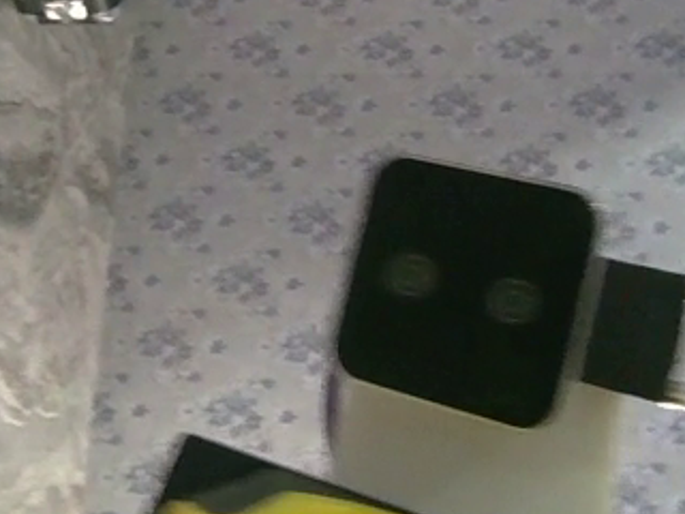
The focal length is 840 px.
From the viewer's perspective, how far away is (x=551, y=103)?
2.588ft

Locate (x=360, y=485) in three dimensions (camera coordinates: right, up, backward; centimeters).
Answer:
(0.3, -4.0, -15.3)

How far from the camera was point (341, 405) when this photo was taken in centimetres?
15.5

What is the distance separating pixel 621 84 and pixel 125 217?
479mm

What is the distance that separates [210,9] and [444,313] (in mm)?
737

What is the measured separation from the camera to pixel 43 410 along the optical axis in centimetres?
54.5

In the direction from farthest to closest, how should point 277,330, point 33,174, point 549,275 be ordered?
1. point 277,330
2. point 33,174
3. point 549,275

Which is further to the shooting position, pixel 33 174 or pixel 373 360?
pixel 33 174

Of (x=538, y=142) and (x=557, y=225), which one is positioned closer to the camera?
(x=557, y=225)

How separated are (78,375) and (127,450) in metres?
0.14

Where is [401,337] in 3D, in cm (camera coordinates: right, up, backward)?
(1.0, -1.4, -14.9)

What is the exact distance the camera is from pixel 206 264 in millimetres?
764

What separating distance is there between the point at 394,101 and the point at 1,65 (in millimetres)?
417

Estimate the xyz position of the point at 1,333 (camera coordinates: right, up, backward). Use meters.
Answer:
(-0.197, -0.044, -0.476)

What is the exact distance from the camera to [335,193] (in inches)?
30.58

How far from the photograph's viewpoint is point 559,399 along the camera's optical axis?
143 millimetres

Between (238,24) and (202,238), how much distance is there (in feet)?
0.72

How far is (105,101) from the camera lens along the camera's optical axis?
2.117 feet

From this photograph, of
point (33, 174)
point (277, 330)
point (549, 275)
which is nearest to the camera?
point (549, 275)

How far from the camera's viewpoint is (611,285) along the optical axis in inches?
5.88

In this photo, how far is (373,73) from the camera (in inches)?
31.57

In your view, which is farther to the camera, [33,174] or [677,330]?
[33,174]

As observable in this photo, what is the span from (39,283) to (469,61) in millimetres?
463
